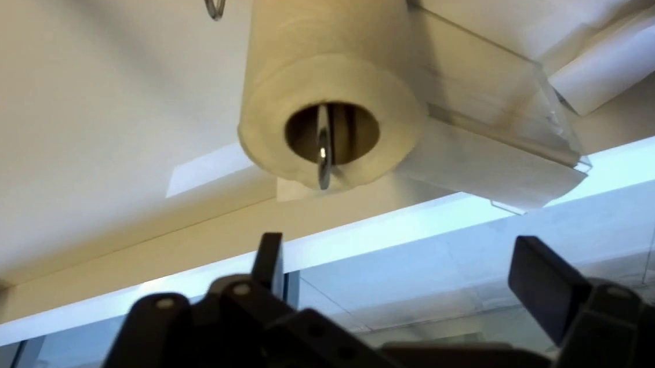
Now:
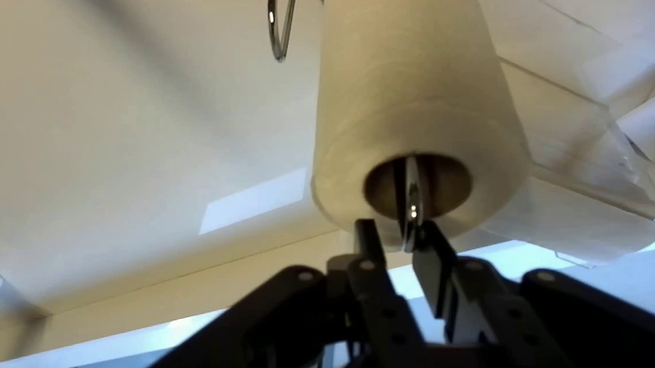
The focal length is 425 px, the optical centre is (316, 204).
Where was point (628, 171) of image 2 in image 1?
[553, 124]
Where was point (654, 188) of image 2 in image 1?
[576, 139]
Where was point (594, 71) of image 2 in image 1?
[528, 30]
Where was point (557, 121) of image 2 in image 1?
[492, 79]
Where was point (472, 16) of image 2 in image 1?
out of view
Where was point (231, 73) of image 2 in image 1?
[181, 34]
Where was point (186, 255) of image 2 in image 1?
[148, 220]
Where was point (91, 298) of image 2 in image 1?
[54, 267]
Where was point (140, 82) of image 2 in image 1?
[88, 43]
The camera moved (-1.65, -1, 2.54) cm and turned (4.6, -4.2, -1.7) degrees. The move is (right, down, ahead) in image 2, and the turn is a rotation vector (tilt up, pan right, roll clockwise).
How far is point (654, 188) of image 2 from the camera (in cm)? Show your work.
Same point in image 1: (576, 139)
Lens distortion: small
Without the rotation = (576, 139) rotated by (-4.6, 4.2, 1.7) degrees = (620, 180)
Disparity in x = 620 - 654 = -34 px
Pixels from centre = 620 - 316 = 304 px
Depth = (focal length * move right - pixels from centre * move ahead) / disparity = (425 * (-1.65) - 304 * 2.54) / (-34) = (-701.25 - 772.16) / (-34) = -1473.41 / (-34) = 43.3 cm
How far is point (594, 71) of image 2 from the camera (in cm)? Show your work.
Same point in image 1: (528, 30)
Lens distortion: small
Without the rotation = (528, 30) rotated by (-4.6, 4.2, 1.7) degrees = (566, 69)
Disparity in x = 566 - 594 = -28 px
Pixels from centre = 566 - 316 = 250 px
Depth = (focal length * move right - pixels from centre * move ahead) / disparity = (425 * (-1.65) - 250 * 2.54) / (-28) = (-701.25 - 635) / (-28) = -1336.25 / (-28) = 47.7 cm
